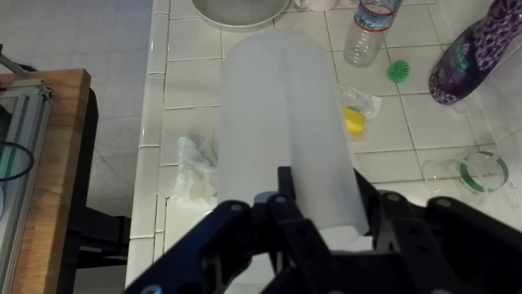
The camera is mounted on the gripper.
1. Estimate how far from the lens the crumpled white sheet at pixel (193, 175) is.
~47.1 centimeters
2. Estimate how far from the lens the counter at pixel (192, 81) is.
~57.0 centimeters
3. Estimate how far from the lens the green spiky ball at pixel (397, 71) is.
~55.4 centimeters
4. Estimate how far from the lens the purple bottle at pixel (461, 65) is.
~46.9 centimeters
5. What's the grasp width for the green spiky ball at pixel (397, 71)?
~4.0 centimeters
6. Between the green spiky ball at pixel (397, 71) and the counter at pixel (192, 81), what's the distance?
~38.5 centimeters
